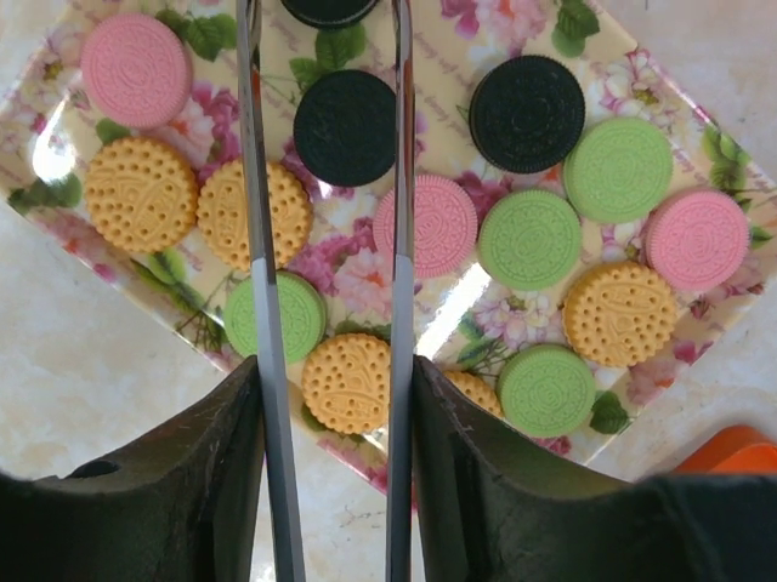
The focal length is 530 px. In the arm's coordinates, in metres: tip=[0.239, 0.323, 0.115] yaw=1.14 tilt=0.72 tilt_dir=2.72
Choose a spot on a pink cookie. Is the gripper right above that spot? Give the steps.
Pink cookie: pixel (137, 72)
Spot straight below the gripper: (345, 309)
Offset right in the image ≈ -0.086 m
Offset up in the image ≈ 0.100 m
Image right, in the arm's axes = (cos(yaw), sin(yaw)) = (cos(1.14), sin(1.14)) = (0.418, 0.909)
Image up, in the arm's axes = (-sin(yaw), cos(yaw)) = (-0.909, 0.418)
Move = offset right * image right + offset up * image up = -0.086 * (0.418, 0.909) + 0.100 * (-0.909, 0.418) = (-0.127, -0.036) m
New position = tip + move = (0.239, 0.323) + (-0.127, -0.036) = (0.112, 0.287) m
Distance to move = sqrt((-0.127)^2 + (-0.036)^2) = 0.132 m
Lined up (within 0.02 m)? 0.132 >= 0.02, so no
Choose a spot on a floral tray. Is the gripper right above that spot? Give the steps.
Floral tray: pixel (481, 320)
Spot straight below the gripper: (345, 309)
Offset right in the image ≈ 0.063 m
Offset up in the image ≈ -0.004 m
Image right, in the arm's axes = (cos(yaw), sin(yaw)) = (cos(1.14), sin(1.14)) = (0.418, 0.909)
Image up, in the arm's axes = (-sin(yaw), cos(yaw)) = (-0.909, 0.418)
Move = offset right * image right + offset up * image up = 0.063 * (0.418, 0.909) + (-0.004) * (-0.909, 0.418) = (0.030, 0.056) m
New position = tip + move = (0.239, 0.323) + (0.030, 0.056) = (0.269, 0.379) m
Distance to move = sqrt(0.030^2 + 0.056^2) = 0.064 m
Lined up (within 0.02 m)? 0.064 >= 0.02, so no
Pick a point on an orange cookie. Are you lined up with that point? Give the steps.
Orange cookie: pixel (223, 193)
Spot straight below the gripper: (345, 309)
Offset right in the image ≈ -0.050 m
Offset up in the image ≈ 0.052 m
Image right, in the arm's axes = (cos(yaw), sin(yaw)) = (cos(1.14), sin(1.14)) = (0.418, 0.909)
Image up, in the arm's axes = (-sin(yaw), cos(yaw)) = (-0.909, 0.418)
Move = offset right * image right + offset up * image up = -0.050 * (0.418, 0.909) + 0.052 * (-0.909, 0.418) = (-0.068, -0.024) m
New position = tip + move = (0.239, 0.323) + (-0.068, -0.024) = (0.171, 0.299) m
Distance to move = sqrt((-0.068)^2 + (-0.024)^2) = 0.072 m
Lined up (within 0.02 m)? 0.072 >= 0.02, so no
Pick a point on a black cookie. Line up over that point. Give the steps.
Black cookie: pixel (527, 109)
Spot straight below the gripper: (345, 309)
Offset right in the image ≈ 0.073 m
Offset up in the image ≈ 0.085 m
Image right, in the arm's axes = (cos(yaw), sin(yaw)) = (cos(1.14), sin(1.14)) = (0.418, 0.909)
Image up, in the arm's axes = (-sin(yaw), cos(yaw)) = (-0.909, 0.418)
Move = offset right * image right + offset up * image up = 0.073 * (0.418, 0.909) + 0.085 * (-0.909, 0.418) = (-0.047, 0.102) m
New position = tip + move = (0.239, 0.323) + (-0.047, 0.102) = (0.192, 0.425) m
Distance to move = sqrt((-0.047)^2 + 0.102^2) = 0.112 m
Lined up before moving (within 0.02 m)? 0.112 >= 0.02, so no
